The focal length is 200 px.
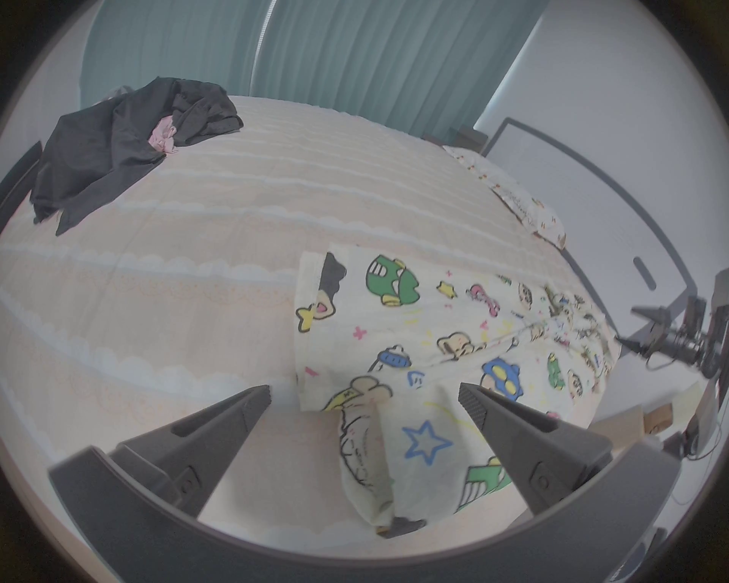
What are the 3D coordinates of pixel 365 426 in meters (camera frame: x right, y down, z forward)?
(0.001, 0.064, 0.082)

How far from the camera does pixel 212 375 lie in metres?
0.083

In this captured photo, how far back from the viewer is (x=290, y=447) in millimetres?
76

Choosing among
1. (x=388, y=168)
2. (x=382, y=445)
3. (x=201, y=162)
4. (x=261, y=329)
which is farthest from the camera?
(x=388, y=168)

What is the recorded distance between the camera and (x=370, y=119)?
111.2cm

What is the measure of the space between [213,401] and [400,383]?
98 mm

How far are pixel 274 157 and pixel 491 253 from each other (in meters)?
0.374

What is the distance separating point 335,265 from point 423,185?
32.6 cm

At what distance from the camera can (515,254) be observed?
33.5 centimetres

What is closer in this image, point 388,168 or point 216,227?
point 216,227

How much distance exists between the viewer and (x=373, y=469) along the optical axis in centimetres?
6.9

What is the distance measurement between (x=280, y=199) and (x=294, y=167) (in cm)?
9.8

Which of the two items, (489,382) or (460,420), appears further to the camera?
(489,382)

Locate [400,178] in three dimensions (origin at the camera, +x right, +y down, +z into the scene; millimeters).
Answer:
(71, -216, 341)

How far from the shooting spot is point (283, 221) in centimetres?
16.8

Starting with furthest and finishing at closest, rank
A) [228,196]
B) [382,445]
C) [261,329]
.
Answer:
[228,196] > [261,329] > [382,445]

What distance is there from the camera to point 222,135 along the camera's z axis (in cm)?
26.7

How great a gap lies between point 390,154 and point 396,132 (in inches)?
25.20

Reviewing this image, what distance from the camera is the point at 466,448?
77mm

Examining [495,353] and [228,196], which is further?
[228,196]

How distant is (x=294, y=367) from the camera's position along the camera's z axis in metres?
0.101

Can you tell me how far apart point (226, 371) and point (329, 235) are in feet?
0.446

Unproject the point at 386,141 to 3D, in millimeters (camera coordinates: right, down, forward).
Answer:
(79, -505, 562)
